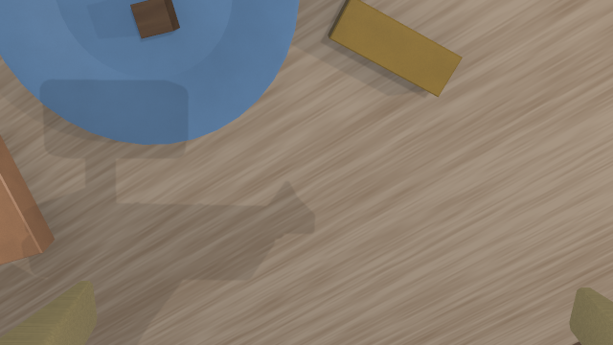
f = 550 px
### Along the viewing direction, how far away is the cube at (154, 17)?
13.8 in.

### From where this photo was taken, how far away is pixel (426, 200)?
16.7 in.

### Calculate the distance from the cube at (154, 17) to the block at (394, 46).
6.1 in.

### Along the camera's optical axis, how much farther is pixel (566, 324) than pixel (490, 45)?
3.2 in.

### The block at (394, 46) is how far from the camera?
14.2 in.

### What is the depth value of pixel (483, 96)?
15.6 in.

